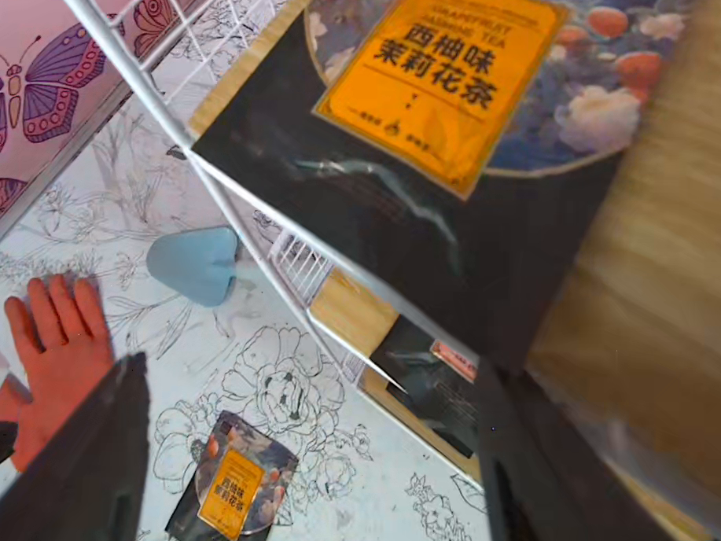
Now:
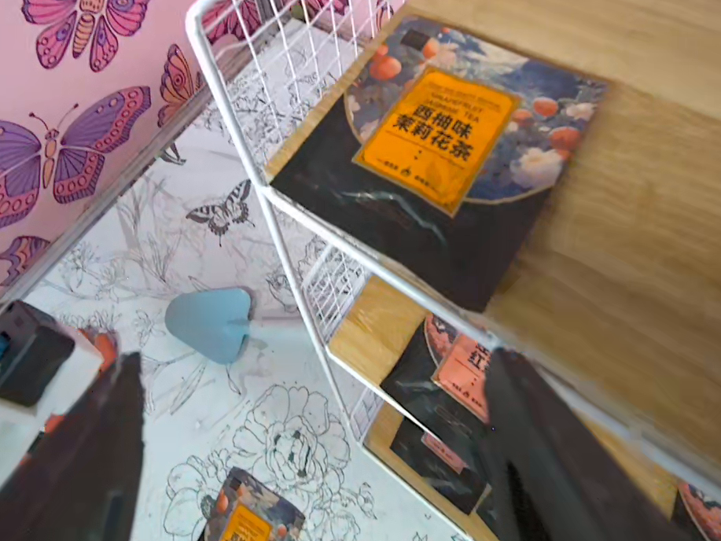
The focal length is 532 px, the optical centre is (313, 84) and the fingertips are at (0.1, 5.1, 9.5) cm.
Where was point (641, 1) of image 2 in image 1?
out of view
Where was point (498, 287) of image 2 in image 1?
[546, 318]
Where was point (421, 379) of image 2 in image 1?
[417, 350]
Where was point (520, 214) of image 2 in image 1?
[576, 195]
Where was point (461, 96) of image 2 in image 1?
[476, 9]
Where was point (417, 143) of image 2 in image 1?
[410, 83]
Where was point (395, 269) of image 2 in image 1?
[372, 283]
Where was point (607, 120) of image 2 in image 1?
[701, 38]
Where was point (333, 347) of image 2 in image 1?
[316, 310]
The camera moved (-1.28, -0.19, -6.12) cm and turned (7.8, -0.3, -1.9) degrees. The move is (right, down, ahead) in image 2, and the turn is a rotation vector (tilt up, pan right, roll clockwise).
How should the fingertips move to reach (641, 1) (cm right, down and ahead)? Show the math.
Match in image 1: out of view, so can't triangulate
Depth by eye ≈ 21.0 cm
Right of the camera ≈ 13.0 cm
Down from the camera ≈ -3.1 cm
From the fingertips = (right, down, depth) - fingertips = (13.0, -3.1, 21.0) - (0.1, 5.1, 9.5) = (12.9, -8.2, 11.5) cm
Between the fingers? no
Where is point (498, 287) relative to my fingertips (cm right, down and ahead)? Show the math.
Match in image 1: (546, 318)
Lens distortion: small
Without the rotation = (546, 318) rotated by (-7.8, 0.3, 1.9) degrees = (557, 420)
Shift in y = 420 - 287 = 133 px
Pixels from centre = 420 - 84 = 336 px
Depth = (focal length × move down - pixels from centre × move ahead) / shift = (532 × (-0.19) - 336 × (-6.12)) / 133 = (-101.08 - (-2056.32)) / 133 = 1955.24 / 133 = 14.7 cm
Right of the camera ≈ 5.1 cm
Down from the camera ≈ 5.2 cm
From the fingertips = (right, down, depth) - fingertips = (5.1, 5.2, 14.7) - (0.1, 5.1, 9.5) = (5.0, 0.1, 5.2) cm
Between the fingers? no
